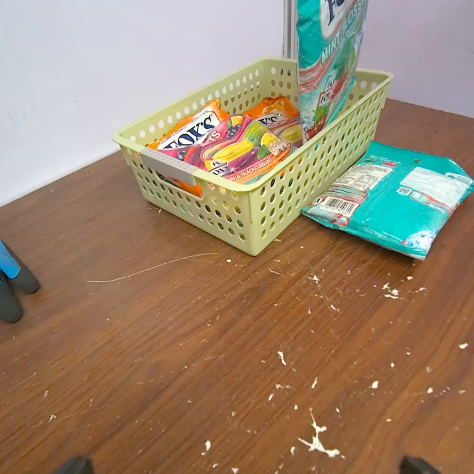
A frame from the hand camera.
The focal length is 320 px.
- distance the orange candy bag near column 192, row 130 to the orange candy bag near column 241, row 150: 8.0 centimetres
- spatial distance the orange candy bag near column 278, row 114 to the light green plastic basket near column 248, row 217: 29.3 centimetres
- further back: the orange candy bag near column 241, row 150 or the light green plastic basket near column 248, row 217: the orange candy bag
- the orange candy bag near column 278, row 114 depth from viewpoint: 51.0 centimetres
